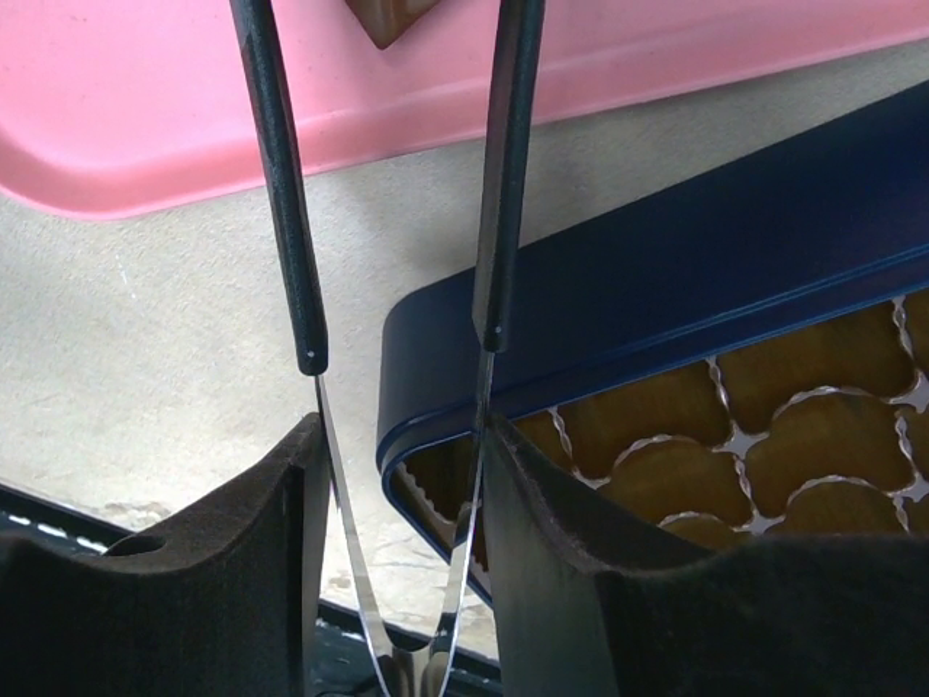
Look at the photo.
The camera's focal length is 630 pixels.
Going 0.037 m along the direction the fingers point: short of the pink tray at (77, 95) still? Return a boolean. True
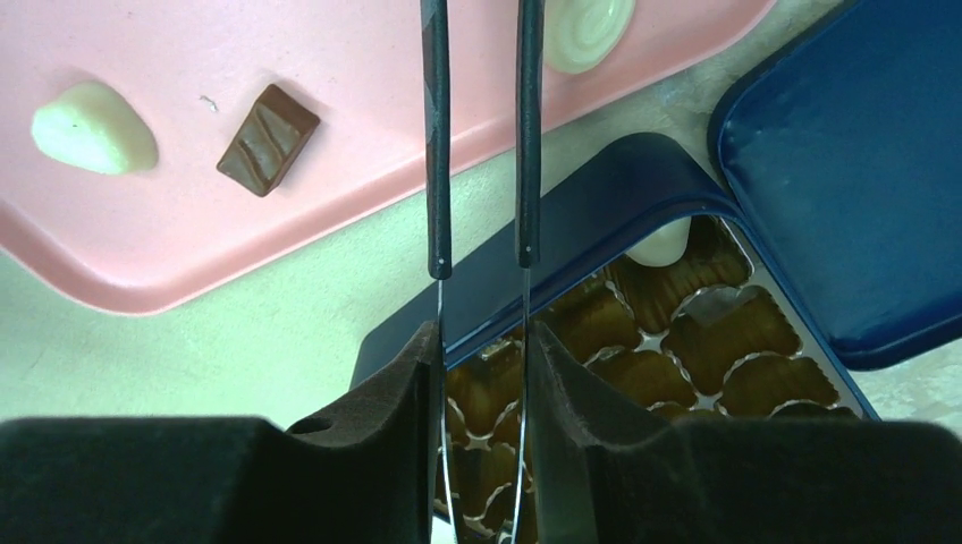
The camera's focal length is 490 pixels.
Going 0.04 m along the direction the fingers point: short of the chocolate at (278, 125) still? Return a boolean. True
